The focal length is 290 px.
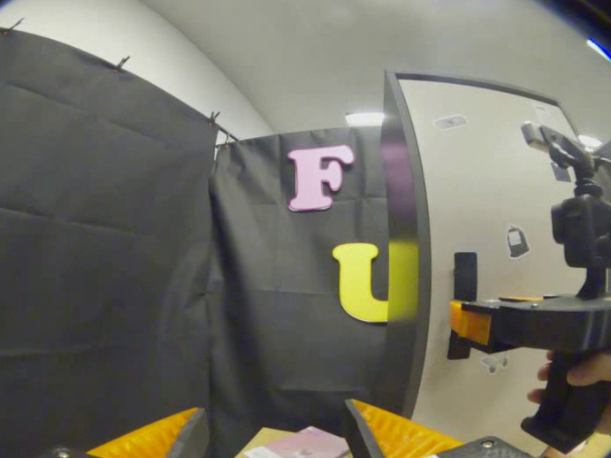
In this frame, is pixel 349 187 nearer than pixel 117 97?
No

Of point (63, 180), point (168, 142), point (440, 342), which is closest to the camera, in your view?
point (440, 342)

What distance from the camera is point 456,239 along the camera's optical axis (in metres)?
0.36

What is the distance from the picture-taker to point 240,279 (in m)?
1.05

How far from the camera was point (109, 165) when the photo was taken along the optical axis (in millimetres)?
727

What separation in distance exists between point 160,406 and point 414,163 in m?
1.05

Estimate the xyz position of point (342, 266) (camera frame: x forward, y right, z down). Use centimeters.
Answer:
(108.3, 14.6, 16.3)

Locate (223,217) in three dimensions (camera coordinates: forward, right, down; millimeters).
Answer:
(1160, -345, -62)

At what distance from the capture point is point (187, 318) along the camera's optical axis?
896 millimetres

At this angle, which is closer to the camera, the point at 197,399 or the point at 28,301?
the point at 28,301

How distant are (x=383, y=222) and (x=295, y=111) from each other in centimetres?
255.6

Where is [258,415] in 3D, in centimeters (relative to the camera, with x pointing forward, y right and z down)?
(87.7, -16.1, 82.8)

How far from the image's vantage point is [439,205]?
14.77 inches

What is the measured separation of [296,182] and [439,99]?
0.90 m

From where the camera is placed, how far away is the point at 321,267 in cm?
109.4

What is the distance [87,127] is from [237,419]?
4.422 ft

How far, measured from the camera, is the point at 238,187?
126.2cm

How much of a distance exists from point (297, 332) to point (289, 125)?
10.277 feet

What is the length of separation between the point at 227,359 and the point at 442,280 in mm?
912

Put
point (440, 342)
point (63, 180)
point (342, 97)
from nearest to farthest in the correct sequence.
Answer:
point (440, 342), point (63, 180), point (342, 97)

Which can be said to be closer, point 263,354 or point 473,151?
point 473,151

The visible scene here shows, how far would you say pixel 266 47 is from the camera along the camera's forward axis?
204.1 centimetres

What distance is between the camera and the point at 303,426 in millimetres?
838
